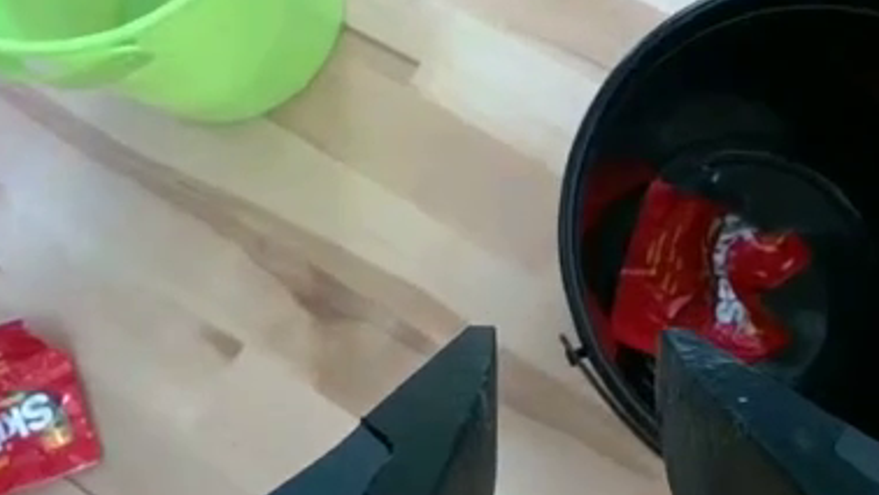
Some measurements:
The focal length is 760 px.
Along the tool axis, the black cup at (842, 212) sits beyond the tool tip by 19.8 cm.
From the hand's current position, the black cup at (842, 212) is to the right.
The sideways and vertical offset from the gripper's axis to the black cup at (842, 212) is 12.0 cm right and 4.2 cm down.
